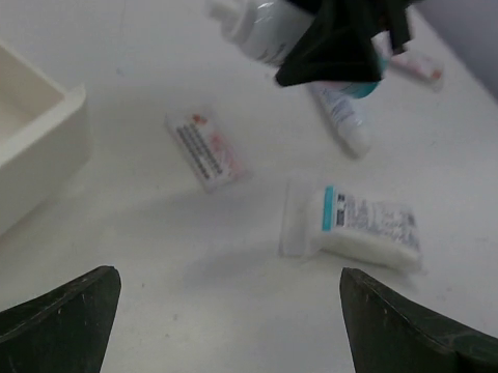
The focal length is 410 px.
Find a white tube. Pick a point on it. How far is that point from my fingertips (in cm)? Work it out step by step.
Where the fingertips would meet: pixel (227, 276), depth ≈ 14.9 cm
White tube: pixel (348, 122), depth ≈ 53.3 cm
Ahead = object depth - fingertip depth = 53.3 - 14.9 = 38.4 cm
Right of the fingertips ≈ 14.4 cm
Down from the fingertips ≈ -15.9 cm
Total distance = √(ahead² + right² + down²) = √(38.4² + 14.4² + (-15.9)²) = 44.0 cm
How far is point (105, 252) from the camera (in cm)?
41.4
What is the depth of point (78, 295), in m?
0.114
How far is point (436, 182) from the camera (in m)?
0.573
